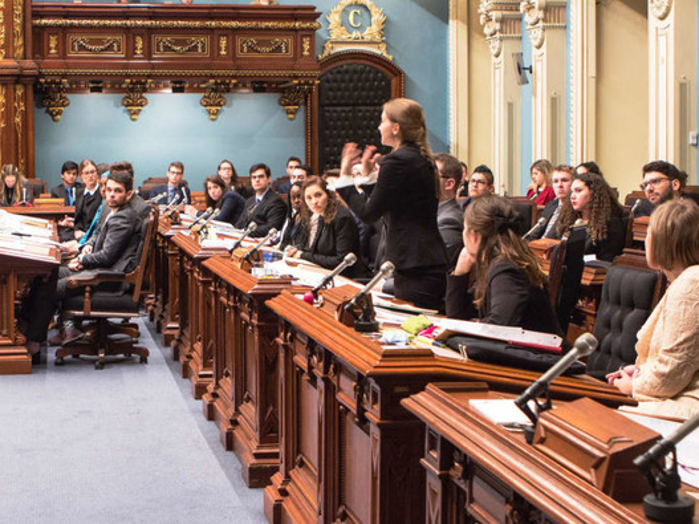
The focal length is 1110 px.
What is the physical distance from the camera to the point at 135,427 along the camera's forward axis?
5.52 meters

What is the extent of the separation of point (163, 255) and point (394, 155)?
5258 mm

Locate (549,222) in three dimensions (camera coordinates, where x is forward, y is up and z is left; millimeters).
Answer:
(7552, 272, -1370)

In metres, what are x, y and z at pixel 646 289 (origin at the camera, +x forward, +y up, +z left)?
(3.79, -0.10, -1.02)

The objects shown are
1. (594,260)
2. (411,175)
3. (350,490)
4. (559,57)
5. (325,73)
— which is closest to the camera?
(350,490)

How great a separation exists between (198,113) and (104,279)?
8645 mm

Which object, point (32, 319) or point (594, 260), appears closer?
point (594, 260)

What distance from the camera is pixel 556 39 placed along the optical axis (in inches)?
501

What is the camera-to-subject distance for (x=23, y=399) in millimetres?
6201

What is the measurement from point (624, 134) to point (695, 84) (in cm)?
229

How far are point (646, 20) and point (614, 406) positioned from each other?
10.4m

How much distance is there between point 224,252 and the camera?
239 inches

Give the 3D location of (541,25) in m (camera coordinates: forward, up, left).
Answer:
(12.80, 2.74, -2.23)

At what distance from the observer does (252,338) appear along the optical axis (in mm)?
4654

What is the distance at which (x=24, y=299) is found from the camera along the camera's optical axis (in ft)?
24.5

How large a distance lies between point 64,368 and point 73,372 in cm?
16

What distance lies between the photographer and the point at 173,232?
807 cm

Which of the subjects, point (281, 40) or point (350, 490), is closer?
point (350, 490)

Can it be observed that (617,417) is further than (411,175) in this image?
No

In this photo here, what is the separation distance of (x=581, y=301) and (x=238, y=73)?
31.8 feet

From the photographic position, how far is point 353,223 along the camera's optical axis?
657cm

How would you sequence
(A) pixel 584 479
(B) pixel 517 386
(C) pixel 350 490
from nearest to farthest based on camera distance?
(A) pixel 584 479, (B) pixel 517 386, (C) pixel 350 490

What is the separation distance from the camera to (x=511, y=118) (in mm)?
14862
